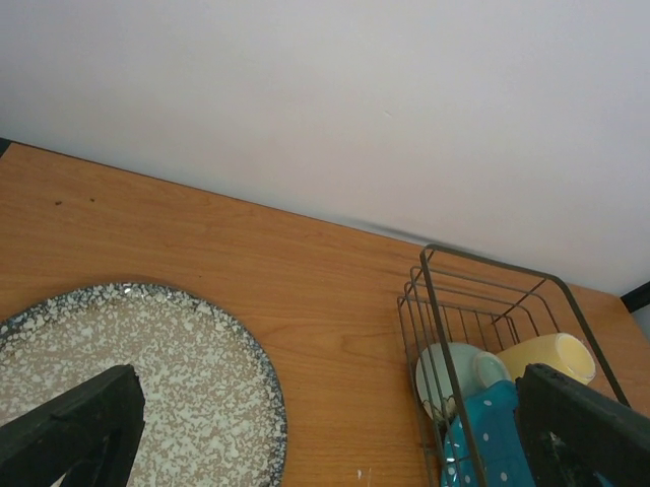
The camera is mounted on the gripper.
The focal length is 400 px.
Which is closest to the camera between the spot at pixel column 578, row 139 and the spot at pixel column 86, row 312? spot at pixel column 86, row 312
Estimate depth: the spot at pixel column 174, row 434. [centimetres] 34.3
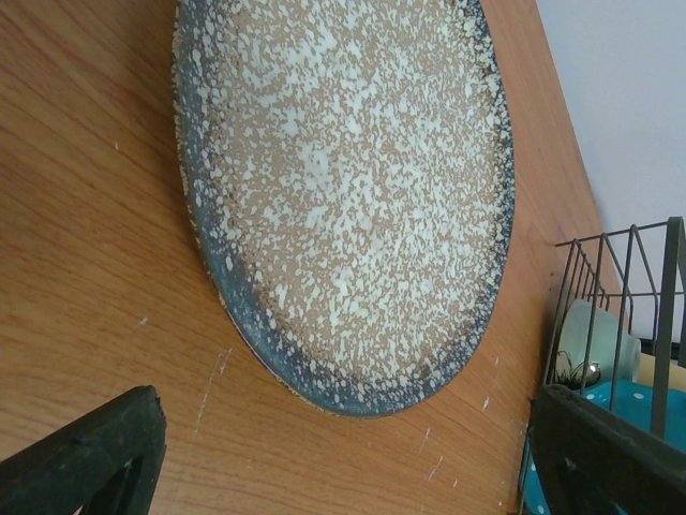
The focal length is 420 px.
Which is closest to the camera between the spot at pixel column 71, row 230 and the spot at pixel column 485, row 129? spot at pixel column 71, row 230
Estimate depth: the spot at pixel column 224, row 201. [centimetres] 15.4
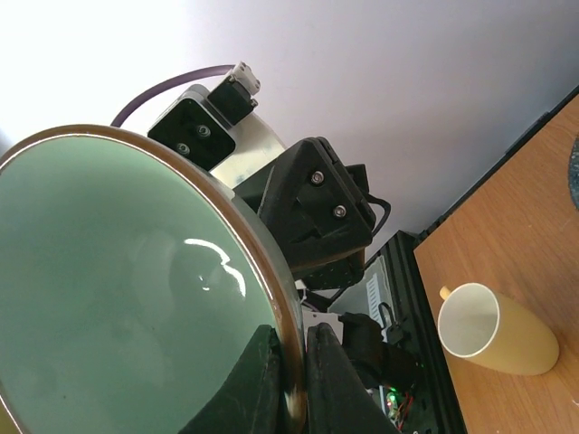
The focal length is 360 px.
Which is closest to the camera between the spot at pixel column 378, row 169 and the spot at pixel column 81, row 315? spot at pixel column 81, row 315
Estimate depth: the spot at pixel column 89, row 227. [centimetres] 13.2
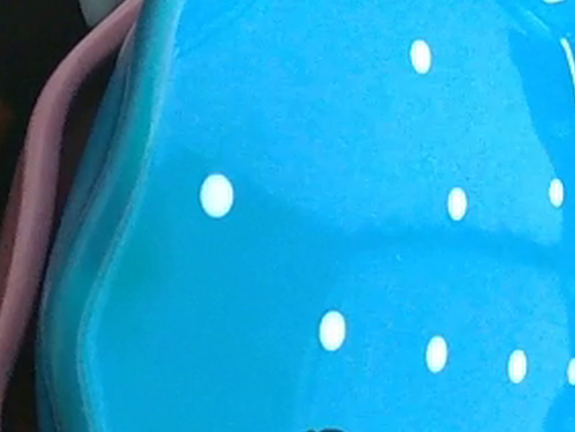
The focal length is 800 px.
Which is closest to the camera between the spot at pixel column 264, row 249 and the spot at pixel column 82, row 329? spot at pixel column 82, row 329
Estimate depth: the spot at pixel column 445, row 320. [centimetres] 17.8
